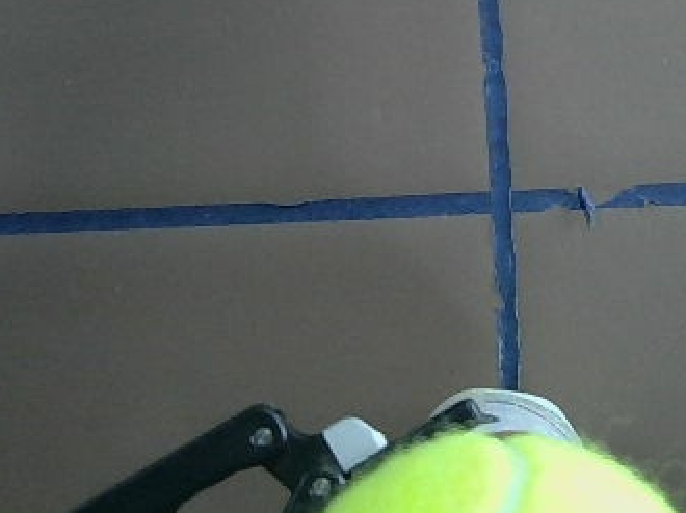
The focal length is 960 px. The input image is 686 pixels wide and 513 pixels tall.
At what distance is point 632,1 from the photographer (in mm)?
413

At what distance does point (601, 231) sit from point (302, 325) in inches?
5.53

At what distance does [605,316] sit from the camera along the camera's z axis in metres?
0.417

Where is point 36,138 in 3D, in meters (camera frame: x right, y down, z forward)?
(-0.144, -0.056, 0.462)

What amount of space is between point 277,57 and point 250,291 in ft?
0.356

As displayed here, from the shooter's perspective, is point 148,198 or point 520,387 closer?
point 520,387

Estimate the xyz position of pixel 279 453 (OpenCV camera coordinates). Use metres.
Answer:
(-0.016, 0.050, 0.249)

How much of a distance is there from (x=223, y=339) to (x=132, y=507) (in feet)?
0.666

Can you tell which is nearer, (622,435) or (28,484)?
(622,435)

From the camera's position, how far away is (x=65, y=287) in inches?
18.13

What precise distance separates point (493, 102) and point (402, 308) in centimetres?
10.1

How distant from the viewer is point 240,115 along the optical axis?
0.445 meters

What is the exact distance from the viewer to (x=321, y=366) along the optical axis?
17.30 inches

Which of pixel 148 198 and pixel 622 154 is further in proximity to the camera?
pixel 148 198

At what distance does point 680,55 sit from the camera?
409 mm

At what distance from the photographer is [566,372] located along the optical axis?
16.55 inches

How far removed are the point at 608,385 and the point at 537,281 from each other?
2.13 inches

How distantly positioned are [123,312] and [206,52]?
0.126 meters

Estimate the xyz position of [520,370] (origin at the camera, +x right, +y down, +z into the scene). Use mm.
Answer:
(78, 50, 424)

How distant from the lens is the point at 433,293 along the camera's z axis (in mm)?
430

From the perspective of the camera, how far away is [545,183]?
421mm
